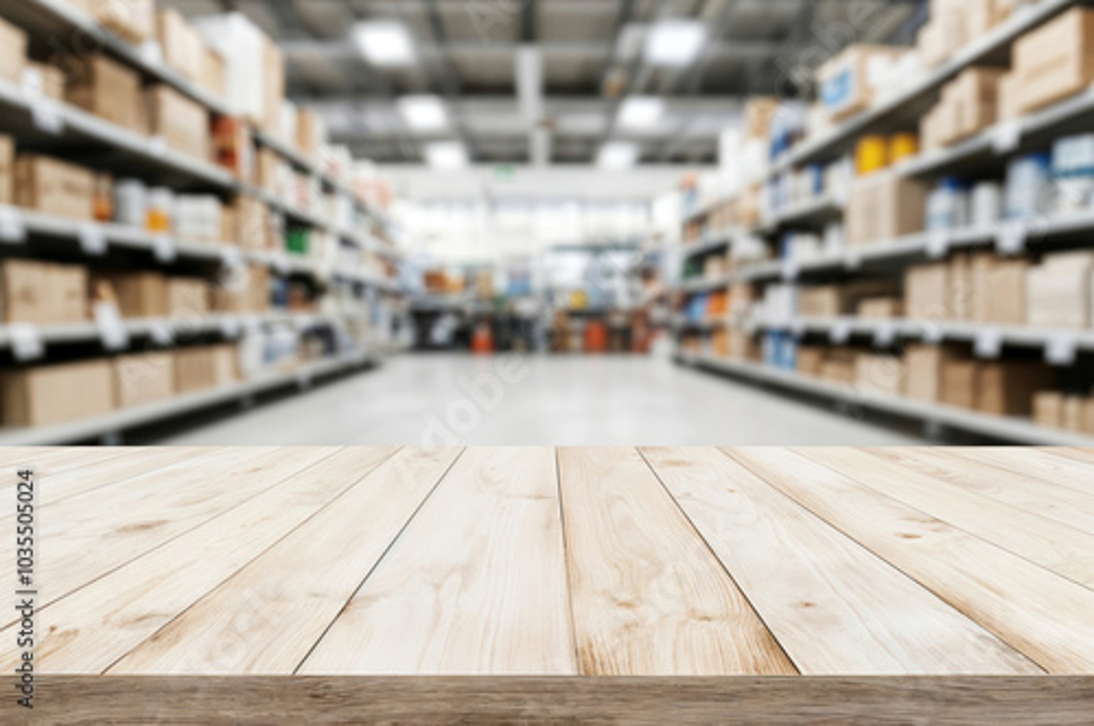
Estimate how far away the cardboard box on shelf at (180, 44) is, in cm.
312.5
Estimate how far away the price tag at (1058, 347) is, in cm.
220.3
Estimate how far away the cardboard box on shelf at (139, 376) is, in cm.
291.2
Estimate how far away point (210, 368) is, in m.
3.45
